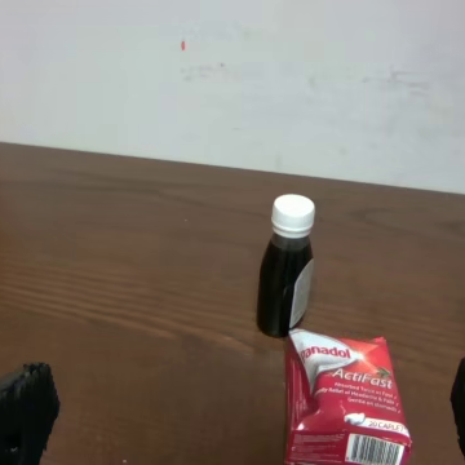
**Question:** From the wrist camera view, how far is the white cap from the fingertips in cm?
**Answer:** 20.9 cm

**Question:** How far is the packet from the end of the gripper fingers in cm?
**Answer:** 17.0 cm

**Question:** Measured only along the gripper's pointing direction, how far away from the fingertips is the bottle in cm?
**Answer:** 19.6 cm

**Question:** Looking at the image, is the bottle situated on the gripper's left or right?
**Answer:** right

